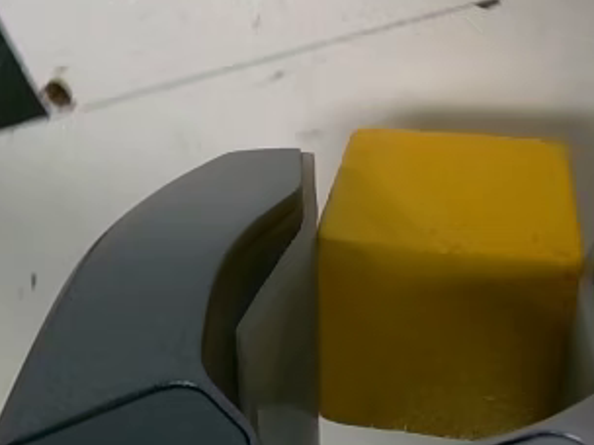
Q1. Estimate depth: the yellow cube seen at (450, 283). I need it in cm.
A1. 10.4 centimeters

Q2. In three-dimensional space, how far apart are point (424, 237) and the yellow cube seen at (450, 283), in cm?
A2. 0.7 centimeters

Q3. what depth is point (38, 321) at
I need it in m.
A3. 0.230 meters

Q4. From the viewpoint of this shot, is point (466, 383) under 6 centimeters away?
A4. nope

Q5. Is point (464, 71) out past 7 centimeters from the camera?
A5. yep

